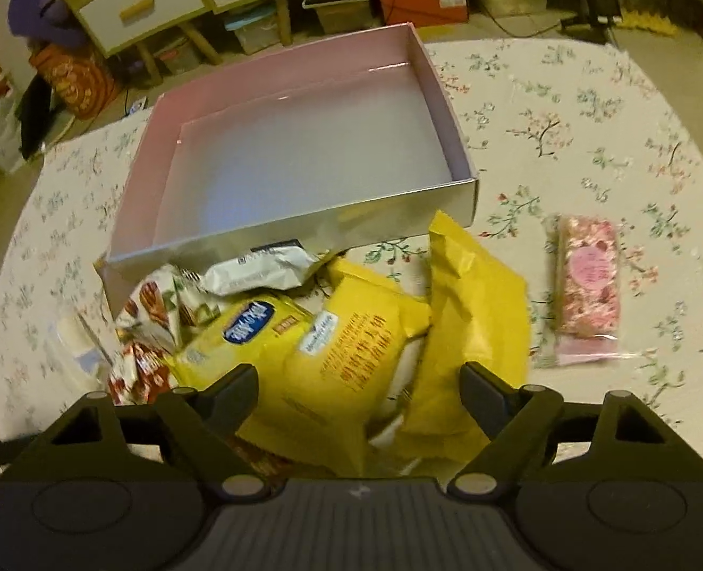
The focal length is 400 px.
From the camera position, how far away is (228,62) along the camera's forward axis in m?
1.002

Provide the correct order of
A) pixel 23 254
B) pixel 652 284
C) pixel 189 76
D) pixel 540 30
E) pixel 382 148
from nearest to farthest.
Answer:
pixel 652 284, pixel 382 148, pixel 23 254, pixel 540 30, pixel 189 76

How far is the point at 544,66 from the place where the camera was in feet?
0.987

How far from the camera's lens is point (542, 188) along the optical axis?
247mm

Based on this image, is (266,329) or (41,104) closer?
(266,329)

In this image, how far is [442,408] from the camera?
0.166 meters

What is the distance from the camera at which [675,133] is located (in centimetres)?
24.1

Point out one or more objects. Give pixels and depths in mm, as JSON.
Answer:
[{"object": "pink-lined box", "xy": [307, 150], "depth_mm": 307}, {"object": "pink packet", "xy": [587, 282], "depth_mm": 189}, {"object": "yellow bags", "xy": [351, 351], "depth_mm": 180}]

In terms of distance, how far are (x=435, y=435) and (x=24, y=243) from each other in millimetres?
515

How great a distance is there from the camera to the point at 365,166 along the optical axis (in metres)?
0.287

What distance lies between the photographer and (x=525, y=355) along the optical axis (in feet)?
0.566

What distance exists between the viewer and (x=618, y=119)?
259mm

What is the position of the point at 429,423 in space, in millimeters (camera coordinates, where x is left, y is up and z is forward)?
(-35, -62, 167)

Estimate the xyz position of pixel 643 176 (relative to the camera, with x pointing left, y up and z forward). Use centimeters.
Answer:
(-22.2, 8.2, 23.2)

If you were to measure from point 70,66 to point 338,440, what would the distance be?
1.434 m

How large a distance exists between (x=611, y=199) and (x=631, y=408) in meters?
0.217

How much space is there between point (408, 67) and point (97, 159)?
1.233 ft

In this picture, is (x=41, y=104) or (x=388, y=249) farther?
(x=41, y=104)
